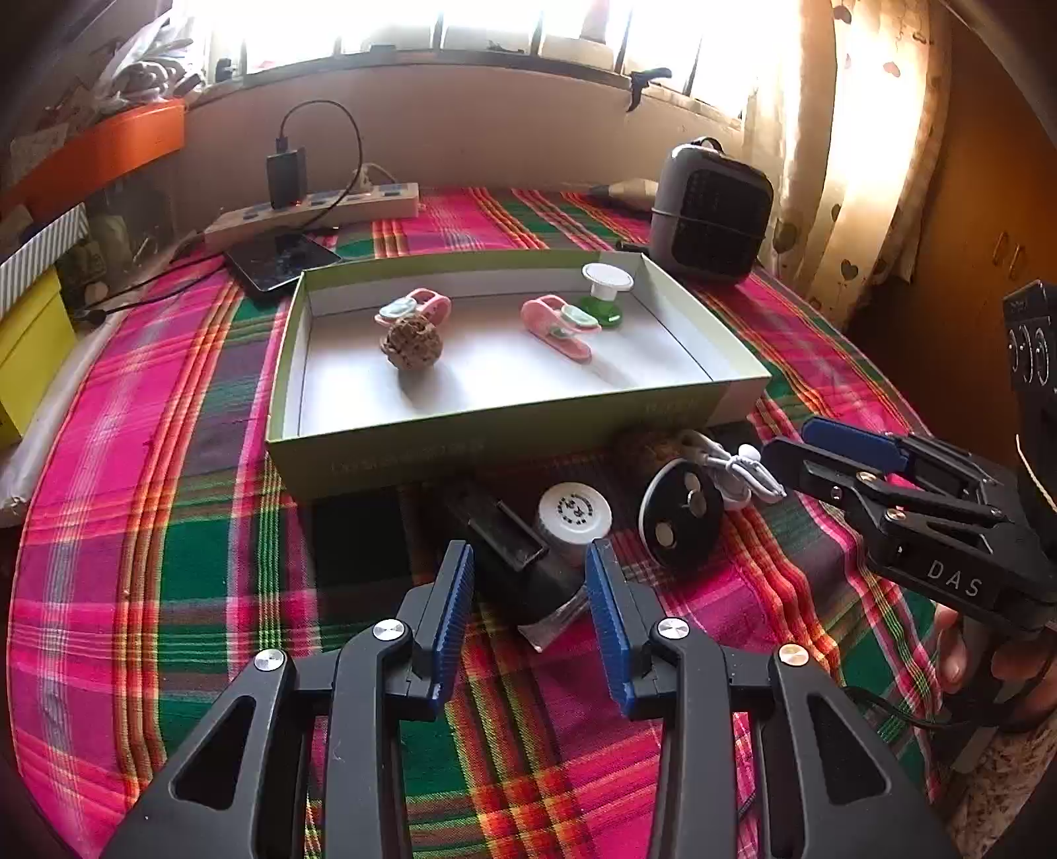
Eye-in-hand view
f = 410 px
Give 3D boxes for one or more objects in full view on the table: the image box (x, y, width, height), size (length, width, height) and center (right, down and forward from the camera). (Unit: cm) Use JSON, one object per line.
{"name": "black round disc", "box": [639, 459, 85, 115], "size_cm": [4.2, 3.5, 2.3], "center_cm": [6.0, 3.6, 15.3]}

